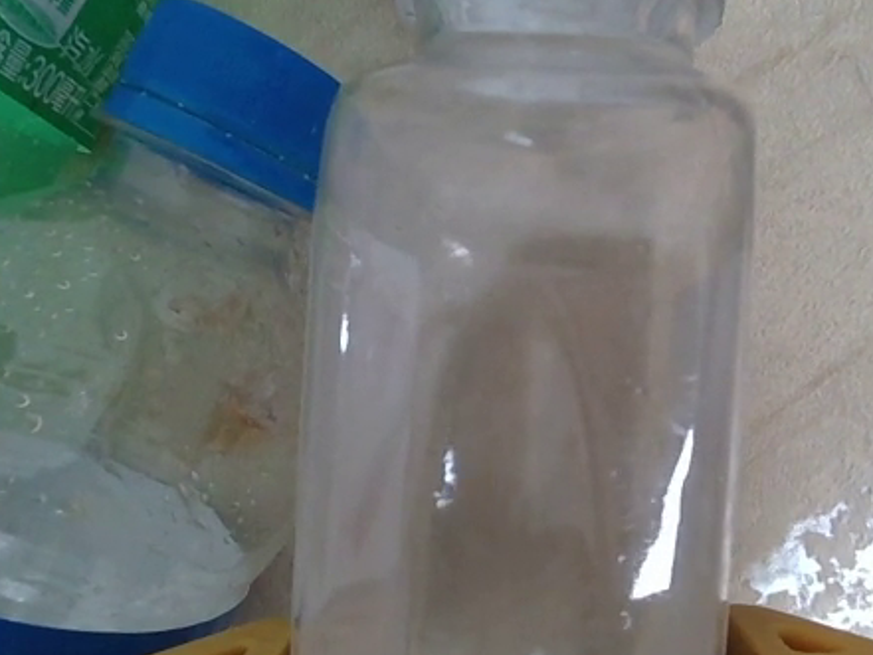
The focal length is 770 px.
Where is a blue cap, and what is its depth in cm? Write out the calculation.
Position in the image: (216, 90)
Edges: (204, 163), (267, 37)
Span in pixels = sqrt((267 - 204)^2 + (163 - 37)^2) = 141 px
Physical span: about 1.7 cm
Distance from the camera = focal length * physical span / span in pixels = 770 * 1.7 / 141 = 9.3 cm
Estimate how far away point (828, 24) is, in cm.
12.5
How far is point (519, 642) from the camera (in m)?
0.070
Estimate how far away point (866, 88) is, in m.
0.124
